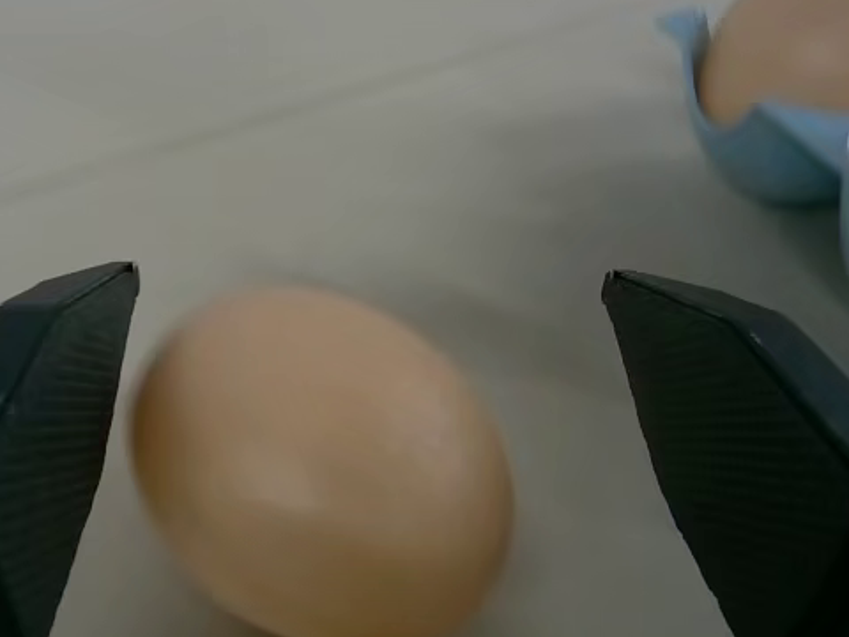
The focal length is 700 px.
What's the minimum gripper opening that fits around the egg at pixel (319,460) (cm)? 5.1
